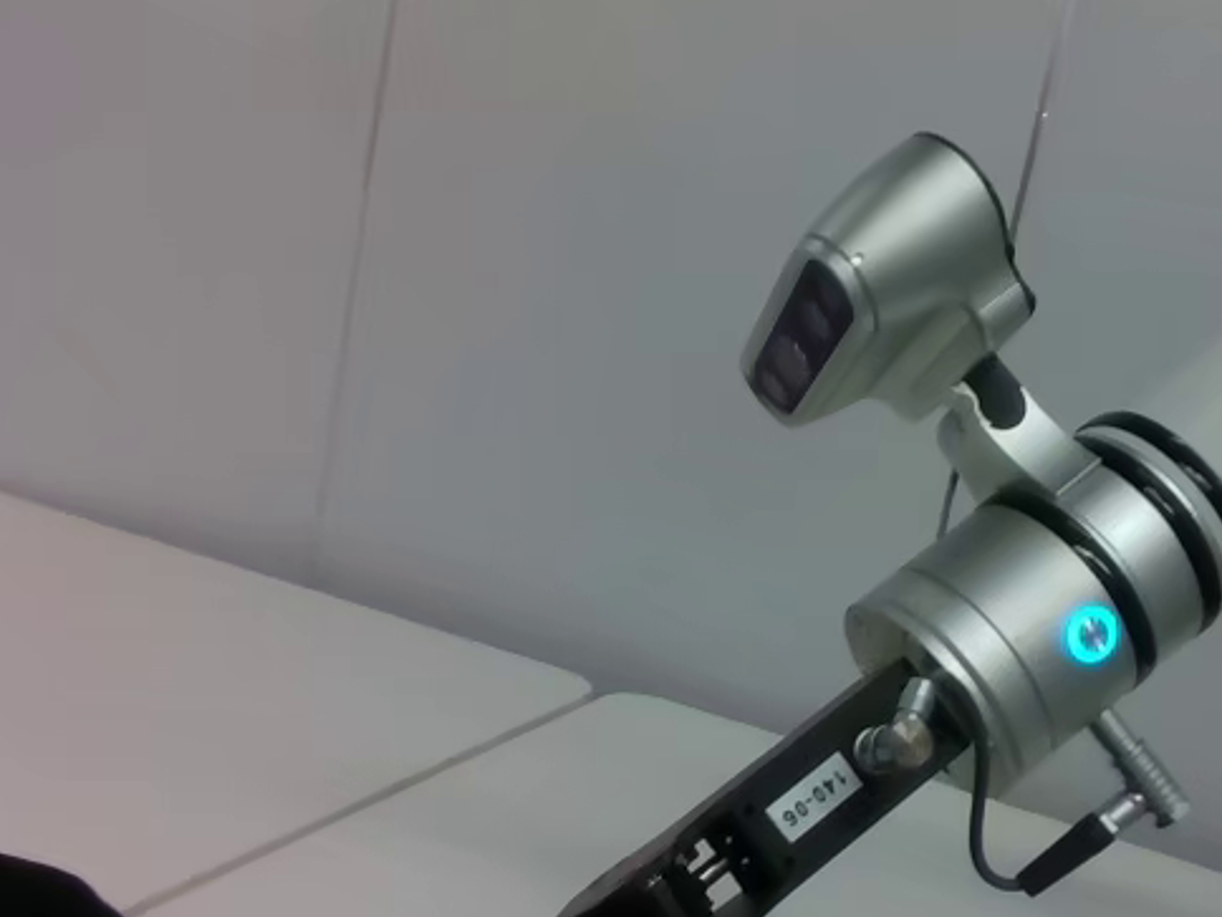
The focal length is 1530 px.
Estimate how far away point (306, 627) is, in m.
0.876
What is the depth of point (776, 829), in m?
0.387
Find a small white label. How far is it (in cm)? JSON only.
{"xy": [816, 797], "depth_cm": 39.5}
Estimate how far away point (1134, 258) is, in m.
0.809
